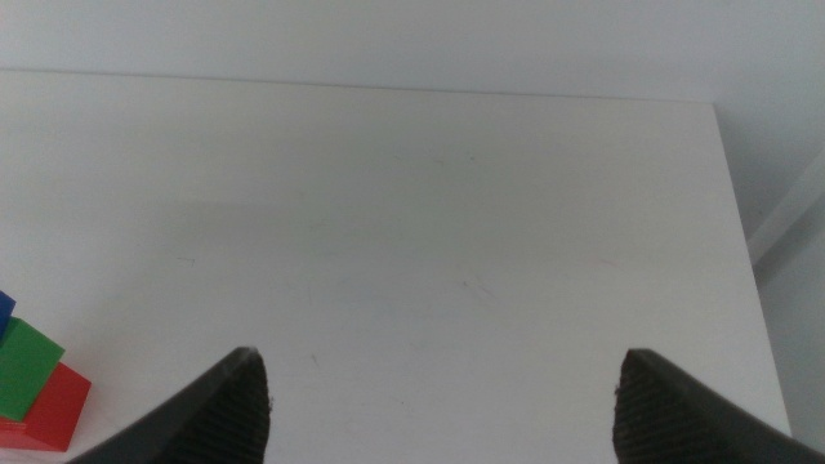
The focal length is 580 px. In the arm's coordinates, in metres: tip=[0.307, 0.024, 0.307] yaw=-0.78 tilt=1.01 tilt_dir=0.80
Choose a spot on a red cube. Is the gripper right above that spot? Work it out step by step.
Red cube: at (50, 411)
Spot straight below the gripper: below the picture
Offset right in the picture: about -0.248 m
Offset up in the picture: about 0.095 m
Picture right, in the arm's axes = (cos(yaw), sin(yaw)) = (cos(-0.78), sin(-0.78)) = (0.711, -0.703)
Picture up, in the arm's axes = (-sin(yaw), cos(yaw)) = (0.703, 0.711)
Move = offset right * picture right + offset up * picture up = -0.248 * (0.711, -0.703) + 0.095 * (0.703, 0.711) = (-0.110, 0.242) m
Target = tip + move = (0.307, 0.024) + (-0.110, 0.242) = (0.197, 0.266) m
Distance to move = sqrt((-0.110)^2 + 0.242^2) = 0.266 m
Lined up (within 0.02 m)? 0.266 >= 0.02, so no
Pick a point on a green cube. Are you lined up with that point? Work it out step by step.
Green cube: at (26, 367)
Spot straight below the gripper: below the picture
Offset right in the picture: about -0.243 m
Offset up in the picture: about 0.104 m
Picture right, in the arm's axes = (cos(yaw), sin(yaw)) = (cos(-0.78), sin(-0.78)) = (0.711, -0.703)
Picture up, in the arm's axes = (-sin(yaw), cos(yaw)) = (0.703, 0.711)
Move = offset right * picture right + offset up * picture up = -0.243 * (0.711, -0.703) + 0.104 * (0.703, 0.711) = (-0.100, 0.245) m
Target = tip + move = (0.307, 0.024) + (-0.100, 0.245) = (0.207, 0.269) m
Distance to move = sqrt((-0.100)^2 + 0.245^2) = 0.265 m
Lined up (within 0.02 m)? 0.265 >= 0.02, so no
